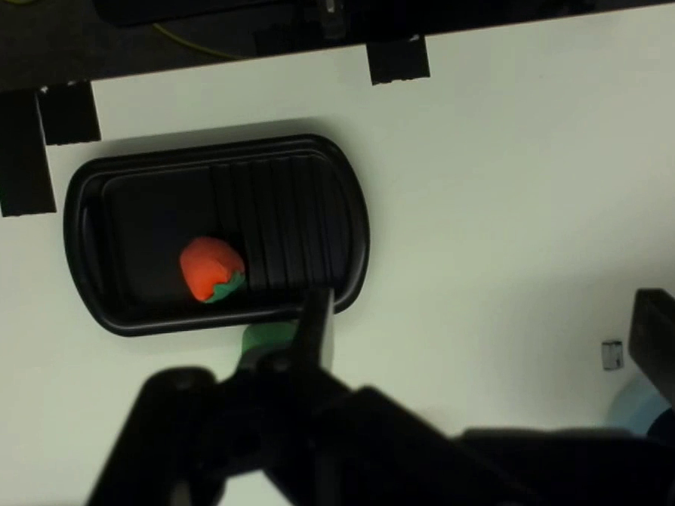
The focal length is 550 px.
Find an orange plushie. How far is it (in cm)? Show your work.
Location: (214, 266)
Edges: (193, 239), (228, 294)
Apparent span = sqrt((228 - 193)**2 + (294 - 239)**2) = 65 px
Actual span ~ 5.4 cm
Depth = focal length * actual span / apparent span = 550 * 5.4 / 65 = 45.7 cm
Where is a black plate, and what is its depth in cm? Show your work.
Location: (267, 195)
Edges: (66, 254), (368, 218)
Apparent span = sqrt((368 - 66)**2 + (254 - 218)**2) = 304 px
Actual span ~ 26.0 cm
Depth = focal length * actual span / apparent span = 550 * 26.0 / 304 = 47.0 cm
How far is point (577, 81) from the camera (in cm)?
46.3
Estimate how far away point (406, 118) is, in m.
0.472
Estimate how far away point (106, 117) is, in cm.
47.9
